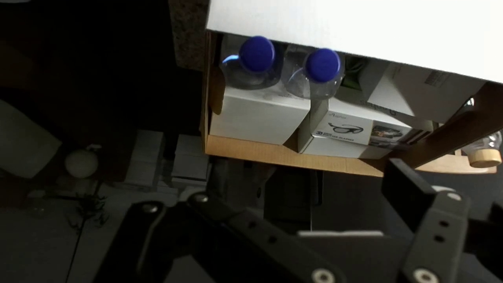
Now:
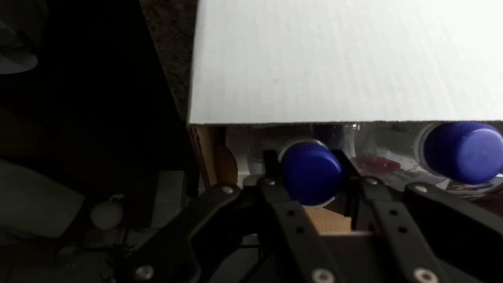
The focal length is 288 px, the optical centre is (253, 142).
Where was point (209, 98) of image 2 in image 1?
[218, 17]
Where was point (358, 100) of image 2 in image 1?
[302, 33]
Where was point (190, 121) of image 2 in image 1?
[206, 27]
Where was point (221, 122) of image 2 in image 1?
[224, 30]
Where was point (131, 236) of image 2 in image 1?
[102, 188]
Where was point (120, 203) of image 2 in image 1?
[96, 154]
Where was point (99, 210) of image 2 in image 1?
[74, 157]
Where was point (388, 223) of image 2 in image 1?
on the gripper
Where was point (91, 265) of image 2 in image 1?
[60, 212]
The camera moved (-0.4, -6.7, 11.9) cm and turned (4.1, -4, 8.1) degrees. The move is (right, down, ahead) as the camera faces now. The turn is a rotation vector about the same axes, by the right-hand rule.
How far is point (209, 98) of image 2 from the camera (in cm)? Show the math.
In image 1: (218, 17)
Lens distortion: small
Corrected for the turn = (218, 17) rotated by (-4.1, 4, -8.1) degrees = (224, 46)
Parallax in y = 46 − 98 = -52 px
Pixels from centre = 46 − 142 = -96 px
Depth = (focal length × move down − pixels from centre × move ahead) / parallax = (288 × (-6.7) − (-96) × 11.9) / (-52) = (-1929.6 − (-1142.4)) / (-52) = -787.2 / (-52) = 15.1 cm
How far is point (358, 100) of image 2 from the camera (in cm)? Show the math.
In image 1: (302, 33)
Lens distortion: small
Corrected for the turn = (302, 33) rotated by (-4.1, 4, -8.1) degrees = (307, 48)
Parallax in y = 48 − 100 = -52 px
Pixels from centre = 48 − 142 = -94 px
Depth = (focal length × move down − pixels from centre × move ahead) / parallax = (288 × (-6.7) − (-94) × 11.9) / (-52) = (-1929.6 − (-1118.6)) / (-52) = -811 / (-52) = 15.6 cm
